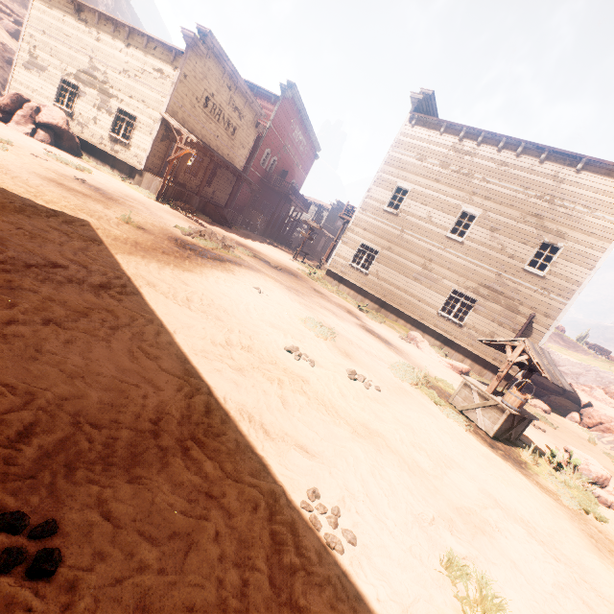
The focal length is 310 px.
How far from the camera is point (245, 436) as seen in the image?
9.82ft

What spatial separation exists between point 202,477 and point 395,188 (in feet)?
62.3

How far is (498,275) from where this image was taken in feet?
51.0

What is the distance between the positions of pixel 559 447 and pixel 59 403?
42.4 ft

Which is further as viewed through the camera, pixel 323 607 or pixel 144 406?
pixel 144 406

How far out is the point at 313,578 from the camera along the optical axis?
205 centimetres

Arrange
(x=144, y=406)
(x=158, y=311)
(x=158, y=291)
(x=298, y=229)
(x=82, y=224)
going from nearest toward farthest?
(x=144, y=406) → (x=158, y=311) → (x=158, y=291) → (x=82, y=224) → (x=298, y=229)

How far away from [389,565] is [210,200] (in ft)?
77.8

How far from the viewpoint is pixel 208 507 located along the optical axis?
2.18m

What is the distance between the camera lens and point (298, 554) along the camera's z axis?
2.15m

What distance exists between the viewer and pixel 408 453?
421 centimetres

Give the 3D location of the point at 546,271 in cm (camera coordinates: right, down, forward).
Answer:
(1137, -171, 1459)

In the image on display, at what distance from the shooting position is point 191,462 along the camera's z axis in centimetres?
243

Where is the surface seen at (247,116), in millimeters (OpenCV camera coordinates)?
(-4492, -14267, 23000)

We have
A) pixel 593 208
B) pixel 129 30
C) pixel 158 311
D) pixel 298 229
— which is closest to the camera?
pixel 158 311

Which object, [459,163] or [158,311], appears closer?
[158,311]

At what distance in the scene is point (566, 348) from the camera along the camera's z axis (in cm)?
4947

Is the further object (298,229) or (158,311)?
(298,229)

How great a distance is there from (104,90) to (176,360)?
20582mm

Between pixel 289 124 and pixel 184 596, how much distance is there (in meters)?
34.2

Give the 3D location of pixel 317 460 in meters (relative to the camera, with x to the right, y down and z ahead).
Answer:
(0.10, 1.59, 3.19)

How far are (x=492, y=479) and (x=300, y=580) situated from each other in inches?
168

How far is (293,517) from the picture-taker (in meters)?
2.40
